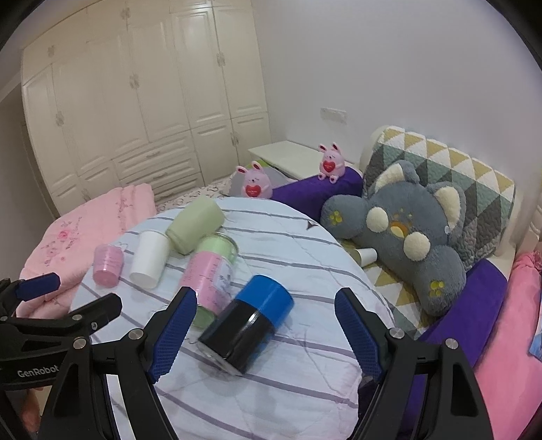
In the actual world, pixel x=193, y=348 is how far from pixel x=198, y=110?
197.3 cm
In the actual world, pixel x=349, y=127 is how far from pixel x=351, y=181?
52.0 cm
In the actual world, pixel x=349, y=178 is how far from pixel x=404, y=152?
27.6 cm
